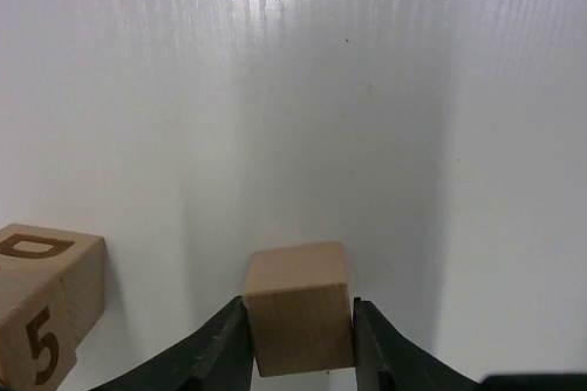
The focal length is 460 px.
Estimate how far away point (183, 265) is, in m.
0.153
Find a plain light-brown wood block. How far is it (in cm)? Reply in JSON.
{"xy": [297, 307], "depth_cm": 13.0}
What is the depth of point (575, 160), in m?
0.142
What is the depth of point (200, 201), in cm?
14.5
